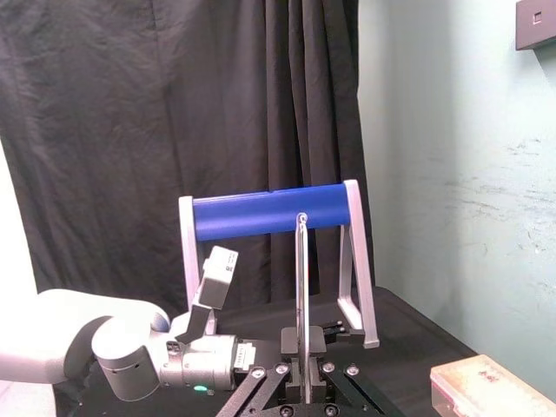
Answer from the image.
Give me the range from the camera to the spot at pixel [479, 170].
1) 52.1 cm
2) 82.9 cm
Answer: 2)
In this picture, how far from the camera is the spot at pixel [394, 124]?
1) 37.5 cm
2) 65.9 cm
3) 116.0 cm
Answer: 3)
How far is the spot at pixel [258, 36] from where the picture was taken?
1) 445.7 cm
2) 109.2 cm
3) 220.7 cm
Answer: 2)
Depth-wise, which is further back, the spot at pixel [69, 354] or the spot at pixel [24, 236]?
1) the spot at pixel [24, 236]
2) the spot at pixel [69, 354]
Answer: 1)
distance from camera to the spot at pixel [374, 19]?
1) 68.2 cm
2) 118.7 cm
Answer: 2)
